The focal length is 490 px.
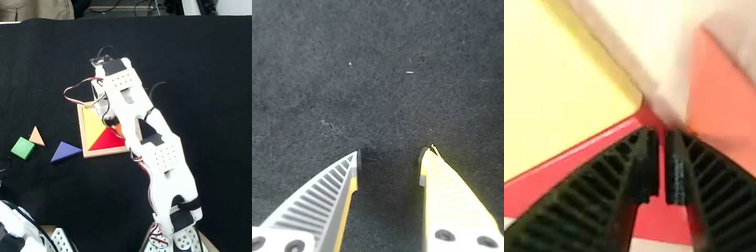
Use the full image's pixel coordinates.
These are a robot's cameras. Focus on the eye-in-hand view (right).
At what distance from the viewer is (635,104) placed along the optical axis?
13.6 centimetres

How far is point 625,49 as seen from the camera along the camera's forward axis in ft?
0.422

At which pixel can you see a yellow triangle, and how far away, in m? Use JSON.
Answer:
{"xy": [516, 64], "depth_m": 0.133}

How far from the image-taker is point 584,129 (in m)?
0.145

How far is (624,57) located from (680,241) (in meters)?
0.070

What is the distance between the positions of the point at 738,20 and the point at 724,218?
0.050m

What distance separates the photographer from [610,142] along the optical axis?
14.4 centimetres

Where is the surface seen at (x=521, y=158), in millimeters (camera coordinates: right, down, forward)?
(-32, 9, 155)

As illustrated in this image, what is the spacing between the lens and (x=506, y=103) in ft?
0.467

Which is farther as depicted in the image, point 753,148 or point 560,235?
point 753,148

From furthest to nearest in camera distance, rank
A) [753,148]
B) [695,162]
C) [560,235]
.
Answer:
[753,148] → [695,162] → [560,235]

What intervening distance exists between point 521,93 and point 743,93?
0.061 meters

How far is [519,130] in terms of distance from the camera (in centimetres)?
14.8

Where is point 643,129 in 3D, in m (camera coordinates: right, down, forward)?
(0.004, 0.001, 0.130)

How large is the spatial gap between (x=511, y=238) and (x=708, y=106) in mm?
62

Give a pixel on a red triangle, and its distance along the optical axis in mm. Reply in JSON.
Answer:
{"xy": [547, 174], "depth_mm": 155}

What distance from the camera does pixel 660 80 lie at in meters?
0.134

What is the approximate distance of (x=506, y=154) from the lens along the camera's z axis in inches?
6.10
